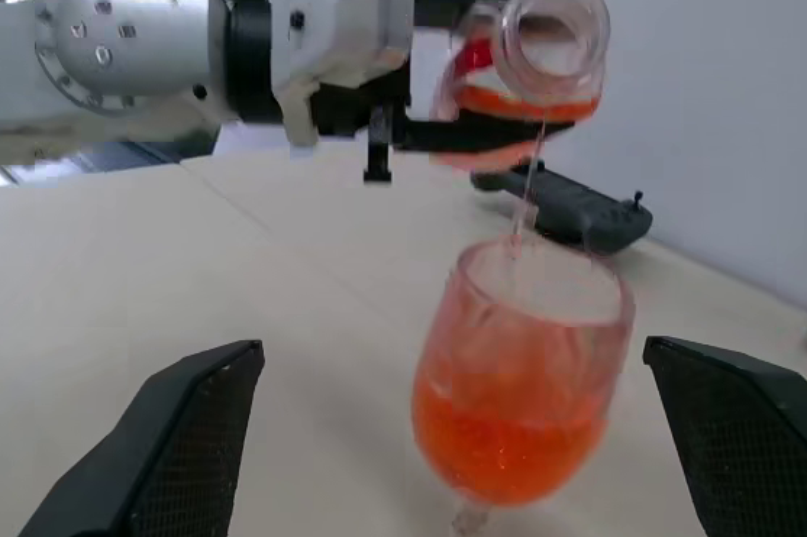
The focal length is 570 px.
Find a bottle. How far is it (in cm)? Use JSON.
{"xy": [529, 58], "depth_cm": 19.8}
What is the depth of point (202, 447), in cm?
7.5
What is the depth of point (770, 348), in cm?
50.0
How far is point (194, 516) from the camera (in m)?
0.072
